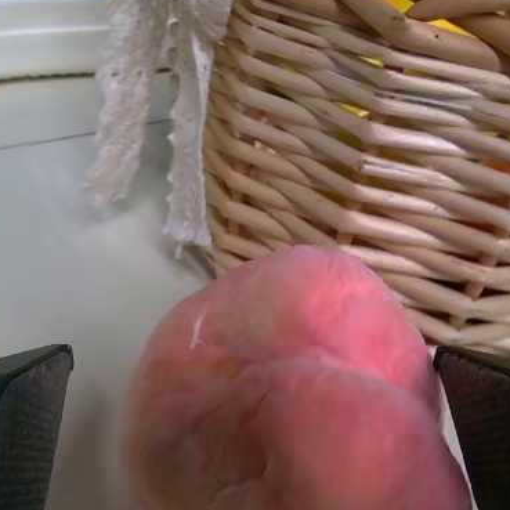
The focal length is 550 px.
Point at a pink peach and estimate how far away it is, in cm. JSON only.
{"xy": [295, 420], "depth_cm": 7.2}
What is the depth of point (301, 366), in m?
0.077
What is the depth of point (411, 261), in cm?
13.8
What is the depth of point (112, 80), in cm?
16.3
